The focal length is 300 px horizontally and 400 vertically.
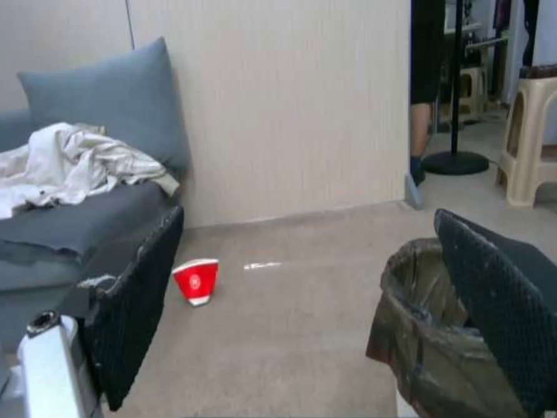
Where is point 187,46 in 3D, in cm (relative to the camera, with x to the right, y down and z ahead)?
(-42.4, -56.7, 142.7)

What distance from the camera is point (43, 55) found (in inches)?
55.78

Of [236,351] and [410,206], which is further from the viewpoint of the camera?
[410,206]

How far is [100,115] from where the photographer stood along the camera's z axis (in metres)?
1.302

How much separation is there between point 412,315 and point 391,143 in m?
1.211

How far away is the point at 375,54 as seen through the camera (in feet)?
4.767

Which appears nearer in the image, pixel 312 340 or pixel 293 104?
pixel 312 340

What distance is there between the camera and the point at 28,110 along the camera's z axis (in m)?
1.316

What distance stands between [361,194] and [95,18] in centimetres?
141.8

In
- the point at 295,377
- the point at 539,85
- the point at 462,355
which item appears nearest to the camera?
the point at 462,355

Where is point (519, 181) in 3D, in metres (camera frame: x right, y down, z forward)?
(1.084, -0.093, 1.376)

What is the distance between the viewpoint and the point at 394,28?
4.696ft

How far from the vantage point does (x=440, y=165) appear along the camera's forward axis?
6.325ft

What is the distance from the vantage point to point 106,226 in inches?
35.48

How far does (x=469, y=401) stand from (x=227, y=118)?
1318 mm

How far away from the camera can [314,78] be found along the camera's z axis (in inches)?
57.87

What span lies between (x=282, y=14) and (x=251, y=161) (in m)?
0.528

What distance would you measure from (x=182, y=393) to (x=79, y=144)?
851mm

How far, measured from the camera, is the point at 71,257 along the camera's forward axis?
0.793m

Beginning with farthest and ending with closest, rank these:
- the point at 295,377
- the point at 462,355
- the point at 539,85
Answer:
the point at 539,85 → the point at 295,377 → the point at 462,355

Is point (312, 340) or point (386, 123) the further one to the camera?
point (386, 123)

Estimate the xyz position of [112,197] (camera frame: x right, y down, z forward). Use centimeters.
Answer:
(-58.4, -3.0, 106.7)

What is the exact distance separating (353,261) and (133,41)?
4.050ft
